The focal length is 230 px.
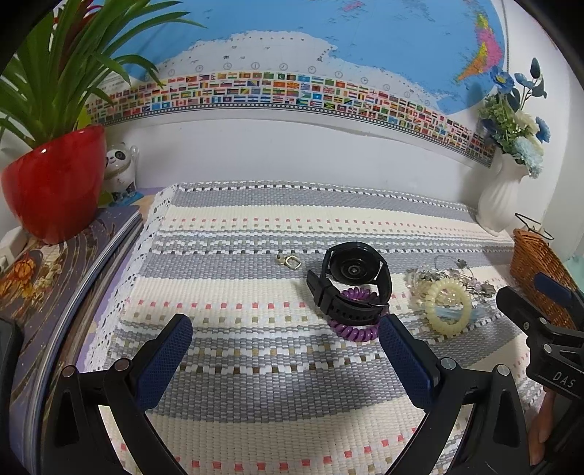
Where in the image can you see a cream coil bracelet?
(448, 305)

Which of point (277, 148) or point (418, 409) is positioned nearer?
point (418, 409)

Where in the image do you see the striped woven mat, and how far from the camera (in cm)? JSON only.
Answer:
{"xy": [255, 383], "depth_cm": 12.9}

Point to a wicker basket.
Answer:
[536, 270]

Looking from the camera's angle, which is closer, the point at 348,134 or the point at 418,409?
the point at 418,409

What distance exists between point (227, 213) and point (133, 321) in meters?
0.17

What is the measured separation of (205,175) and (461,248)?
1.432ft

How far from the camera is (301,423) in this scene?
0.11 m

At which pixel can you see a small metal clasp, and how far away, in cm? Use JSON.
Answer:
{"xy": [288, 260], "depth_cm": 22.5}

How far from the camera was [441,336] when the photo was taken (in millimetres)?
160

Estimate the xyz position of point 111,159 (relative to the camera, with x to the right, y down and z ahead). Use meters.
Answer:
(-0.284, -0.146, 0.260)

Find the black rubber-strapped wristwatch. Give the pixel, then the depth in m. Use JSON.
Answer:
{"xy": [348, 283], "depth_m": 0.200}

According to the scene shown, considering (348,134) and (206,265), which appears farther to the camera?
(348,134)

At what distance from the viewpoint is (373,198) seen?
0.34 metres

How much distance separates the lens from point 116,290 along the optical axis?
0.17 metres

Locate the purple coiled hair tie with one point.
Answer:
(357, 332)

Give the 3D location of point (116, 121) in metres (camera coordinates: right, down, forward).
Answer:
(-0.301, -0.224, 0.261)

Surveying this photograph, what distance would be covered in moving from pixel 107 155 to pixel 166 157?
10.9 cm

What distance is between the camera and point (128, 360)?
0.06m

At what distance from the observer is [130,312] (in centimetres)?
15.4

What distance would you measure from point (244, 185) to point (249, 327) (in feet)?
0.71

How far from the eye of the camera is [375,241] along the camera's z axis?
10.48 inches

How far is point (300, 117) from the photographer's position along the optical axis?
301 mm
